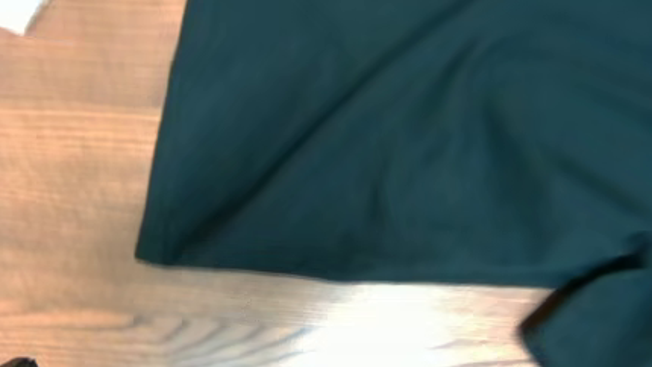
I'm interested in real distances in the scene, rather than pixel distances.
range the point at [478, 294] to the point at [208, 284] - 0.210 m
depth reading for the point at [29, 261] - 0.375 m
camera depth of the point at [554, 316] - 0.381 m
depth of the point at [208, 284] - 0.380 m
measured depth of the point at [344, 205] - 0.378 m
